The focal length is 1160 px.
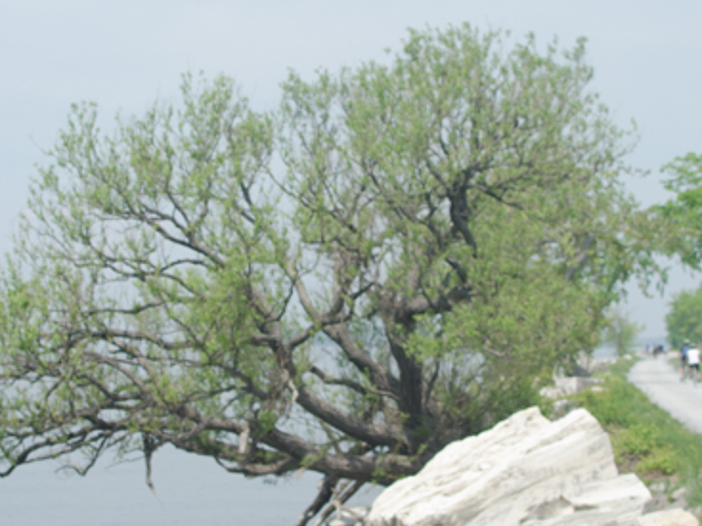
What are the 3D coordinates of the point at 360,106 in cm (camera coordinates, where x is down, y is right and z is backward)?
(-377, 22, -2803)

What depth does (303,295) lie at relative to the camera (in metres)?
27.3

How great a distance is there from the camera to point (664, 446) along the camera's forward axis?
77.0 ft

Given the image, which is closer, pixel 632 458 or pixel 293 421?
pixel 632 458

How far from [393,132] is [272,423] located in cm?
740

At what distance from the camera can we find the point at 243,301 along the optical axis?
25.0m

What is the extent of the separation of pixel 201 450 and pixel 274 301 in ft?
12.3

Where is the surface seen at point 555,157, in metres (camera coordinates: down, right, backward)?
(-2.64, 5.11, -29.69)

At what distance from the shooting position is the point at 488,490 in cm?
1989

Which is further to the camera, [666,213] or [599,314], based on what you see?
[666,213]

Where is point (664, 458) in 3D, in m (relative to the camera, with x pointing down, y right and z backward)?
(3.59, 5.74, -21.88)

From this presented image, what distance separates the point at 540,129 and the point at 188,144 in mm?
8645

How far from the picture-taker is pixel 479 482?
20039mm

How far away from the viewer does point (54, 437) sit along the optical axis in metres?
24.9

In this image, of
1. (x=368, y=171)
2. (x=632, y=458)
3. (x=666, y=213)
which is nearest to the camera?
(x=632, y=458)

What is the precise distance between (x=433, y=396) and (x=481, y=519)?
9.84 m

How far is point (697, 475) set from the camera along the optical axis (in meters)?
18.7

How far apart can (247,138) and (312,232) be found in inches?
109

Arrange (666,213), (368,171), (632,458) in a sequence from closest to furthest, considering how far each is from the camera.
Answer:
(632,458), (368,171), (666,213)

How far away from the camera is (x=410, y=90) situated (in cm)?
2840

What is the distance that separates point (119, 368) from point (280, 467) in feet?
15.8

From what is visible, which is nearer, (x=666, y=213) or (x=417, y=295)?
(x=417, y=295)

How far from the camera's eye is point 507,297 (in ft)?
86.3
